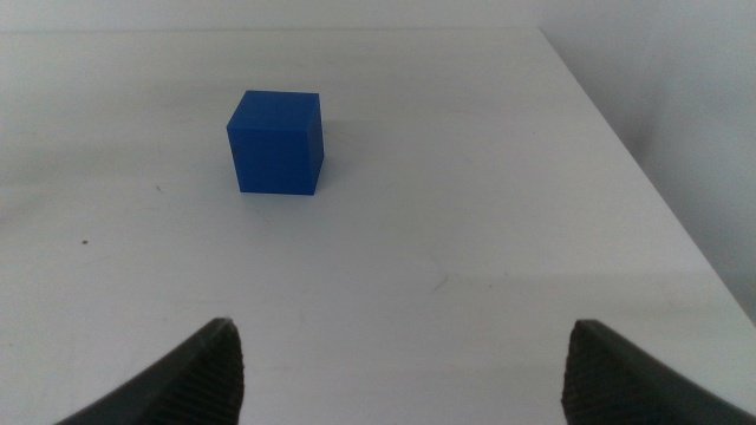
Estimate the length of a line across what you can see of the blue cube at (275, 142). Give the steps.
Physical size: about 6.9 cm
Edge pixels: (275, 92), (275, 193)
Apparent size = 193 - 92 = 101 px
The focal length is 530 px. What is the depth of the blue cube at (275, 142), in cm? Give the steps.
Distance = focal length * physical size / apparent size = 530 * 6.9 / 101 = 36.2 cm
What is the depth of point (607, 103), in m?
0.67
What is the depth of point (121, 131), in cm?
43.5
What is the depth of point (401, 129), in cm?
43.8
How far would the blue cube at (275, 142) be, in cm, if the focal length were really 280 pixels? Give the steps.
Distance = focal length * physical size / apparent size = 280 * 6.9 / 101 = 19.1 cm
